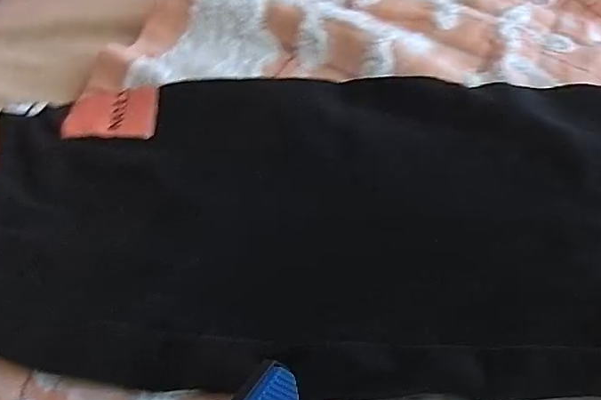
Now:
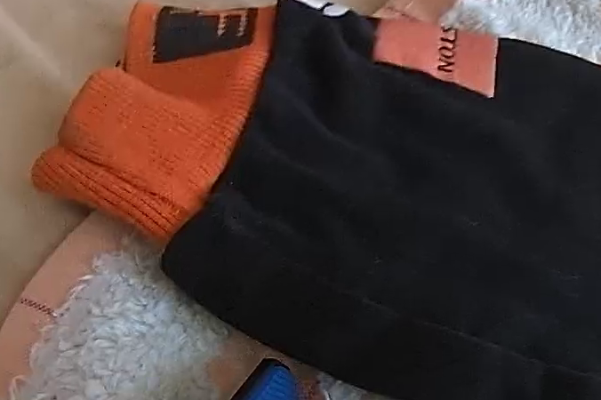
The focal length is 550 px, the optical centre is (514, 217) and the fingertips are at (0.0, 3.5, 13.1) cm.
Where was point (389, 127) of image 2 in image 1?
[70, 186]
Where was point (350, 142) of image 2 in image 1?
[45, 205]
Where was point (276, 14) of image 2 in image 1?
out of view
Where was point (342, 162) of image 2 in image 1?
[36, 221]
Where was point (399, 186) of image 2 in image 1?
[72, 228]
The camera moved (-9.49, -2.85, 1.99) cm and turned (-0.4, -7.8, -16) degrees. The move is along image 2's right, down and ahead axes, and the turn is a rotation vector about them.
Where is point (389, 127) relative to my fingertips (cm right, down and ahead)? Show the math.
Same point in image 1: (70, 186)
Lens distortion: too large to triangulate
Estimated depth: about 14.9 cm
Right of the camera = (x - centre x) * depth / focal length = (389 - 514) * 14.9 / 550 = -3.4 cm
Down from the camera = (y - centre y) * depth / focal length = (127 - 217) * 14.9 / 550 = -2.4 cm
Offset = (right, down, depth) - fingertips = (-3.4, -2.4, 14.9) - (0.0, 3.5, 13.1) = (-3.4, -5.9, 1.8) cm
Would the fingertips close on that exact spot? no
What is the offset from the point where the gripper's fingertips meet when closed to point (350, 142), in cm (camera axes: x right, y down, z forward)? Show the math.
Same point in image 1: (45, 205)
Lens distortion: too large to triangulate
Estimated depth: about 14.2 cm
Right of the camera: about -4.4 cm
Down from the camera: about -2.0 cm
Offset = (right, down, depth) - fingertips = (-4.4, -2.0, 14.2) - (0.0, 3.5, 13.1) = (-4.4, -5.5, 1.1) cm
Would the fingertips close on that exact spot? no
